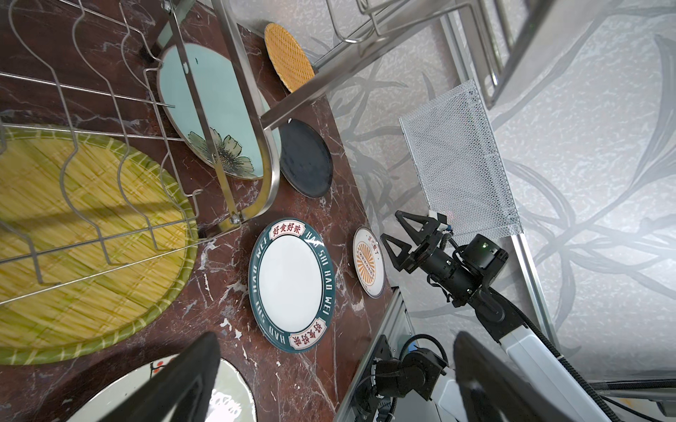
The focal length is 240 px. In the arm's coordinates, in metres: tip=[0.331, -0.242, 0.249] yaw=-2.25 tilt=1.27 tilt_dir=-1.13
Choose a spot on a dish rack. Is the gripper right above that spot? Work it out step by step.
Dish rack: pixel (398, 18)
Where the gripper would land: (115, 363)
Error right in the picture ≈ -0.013 m (measured in the arm's xy plane; from this camera angle, the point appears right of the landing spot)
Error up in the picture ≈ 0.164 m
Picture right, in the arm's axes = (cos(yaw), sin(yaw)) = (cos(-2.25), sin(-2.25)) = (-0.628, -0.778)
Picture up, in the arm's axes = (-sin(yaw), cos(yaw)) = (0.778, -0.628)
Move = error right × picture right + error up × picture up = -0.013 × (-0.628, -0.778) + 0.164 × (0.778, -0.628) = (0.136, -0.093) m
New position = tip + move = (0.331, -0.242) + (0.136, -0.093) = (0.467, -0.335) m
Distance to move = √(0.136² + (-0.093)²) = 0.165 m
Lined up (within 0.02 m)? 0.165 ≥ 0.02, so no
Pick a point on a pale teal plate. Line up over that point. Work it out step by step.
Pale teal plate: pixel (219, 91)
Where the gripper would land: (115, 363)
Error right in the picture ≈ -0.012 m (measured in the arm's xy plane; from this camera angle, the point appears right of the landing spot)
Error up in the picture ≈ 0.349 m
Picture right, in the arm's axes = (cos(yaw), sin(yaw)) = (cos(-2.25), sin(-2.25)) = (-0.628, -0.778)
Picture up, in the arm's axes = (-sin(yaw), cos(yaw)) = (0.778, -0.628)
Move = error right × picture right + error up × picture up = -0.012 × (-0.628, -0.778) + 0.349 × (0.778, -0.628) = (0.279, -0.210) m
New position = tip + move = (0.331, -0.242) + (0.279, -0.210) = (0.610, -0.452) m
Distance to move = √(0.279² + (-0.210)²) = 0.349 m
Lined up already (within 0.02 m)? 0.349 ≥ 0.02, so no
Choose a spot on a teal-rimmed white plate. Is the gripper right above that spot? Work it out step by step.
Teal-rimmed white plate: pixel (292, 287)
Where the gripper would land: (115, 363)
Error right in the picture ≈ 0.201 m
Error up in the picture ≈ 0.107 m
Picture right, in the arm's axes = (cos(yaw), sin(yaw)) = (cos(-2.25), sin(-2.25)) = (-0.628, -0.778)
Picture up, in the arm's axes = (-sin(yaw), cos(yaw)) = (0.778, -0.628)
Move = error right × picture right + error up × picture up = 0.201 × (-0.628, -0.778) + 0.107 × (0.778, -0.628) = (-0.043, -0.224) m
New position = tip + move = (0.331, -0.242) + (-0.043, -0.224) = (0.288, -0.466) m
Distance to move = √((-0.043)² + (-0.224)²) = 0.228 m
Lined up (within 0.02 m)? 0.228 ≥ 0.02, so no
